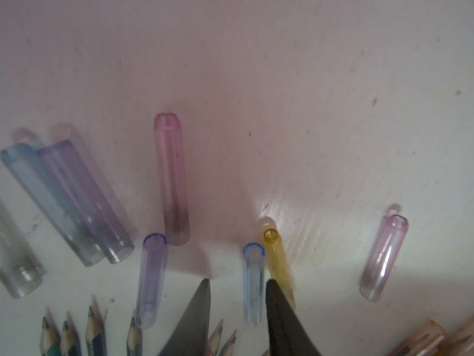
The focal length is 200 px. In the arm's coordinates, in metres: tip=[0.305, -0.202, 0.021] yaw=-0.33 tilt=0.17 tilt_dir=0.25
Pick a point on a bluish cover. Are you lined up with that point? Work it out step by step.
Bluish cover: pixel (254, 285)
Spot straight below the gripper: (235, 275)
Offset right in the image ≈ 0.010 m
Offset up in the image ≈ -0.008 m
Image right, in the arm's axes = (cos(yaw), sin(yaw)) = (cos(-0.33), sin(-0.33)) = (0.946, -0.324)
Image up, in the arm's axes = (-sin(yaw), cos(yaw)) = (0.324, 0.946)
Move = offset right · image right + offset up · image up = 0.010 · (0.946, -0.324) + (-0.008) · (0.324, 0.946) = (0.007, -0.011) m
New position = tip + move = (0.305, -0.202) + (0.007, -0.011) = (0.312, -0.213) m
Length of the move = √(0.007² + (-0.011)²) = 0.013 m
Lined up (within 0.02 m)? 0.013 < 0.02, so yes
